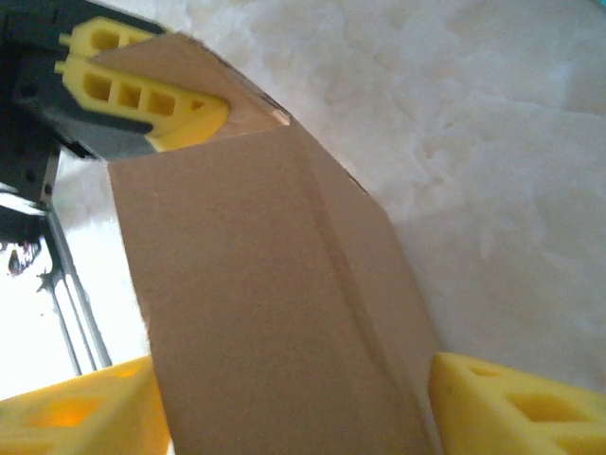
How far into the scene is the spot at 308,435, counting from the camera? In millimeters, please.
72
Along the viewing direction, how far away is the spot at 332,63? In millimeters, please.
279
How far does the spot at 35,18 lie from the point of view of this shot? In millimeters, please.
138
From the camera, how far is the spot at 574,218? In millimeters, please.
195
Is it the spot at 504,165 or the spot at 384,188 that's closer to the camera?
spot at 504,165
Find the distance between the spot at 428,436 and the camera. In millimeters, please.
85
I need the actual distance from the spot at 35,18 to the spot at 574,218, not the on-screen one. In millimeters, please.
261
